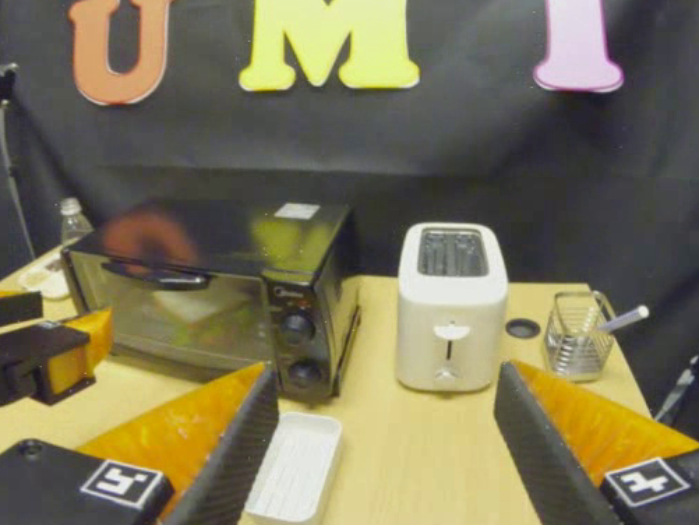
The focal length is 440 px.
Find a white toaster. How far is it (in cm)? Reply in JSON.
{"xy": [449, 270], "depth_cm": 52.4}
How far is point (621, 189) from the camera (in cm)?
73.2
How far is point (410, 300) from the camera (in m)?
0.483
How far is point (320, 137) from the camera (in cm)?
82.7
